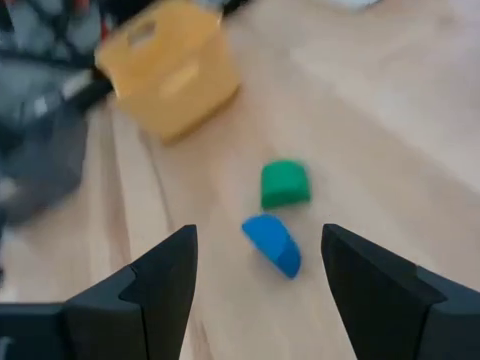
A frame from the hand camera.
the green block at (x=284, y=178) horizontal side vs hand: Right.
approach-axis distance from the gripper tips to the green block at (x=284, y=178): 13 cm.
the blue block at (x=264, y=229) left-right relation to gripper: Right.
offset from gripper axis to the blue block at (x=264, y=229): Right 1 cm, down 4 cm.
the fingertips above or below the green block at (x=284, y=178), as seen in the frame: Below.
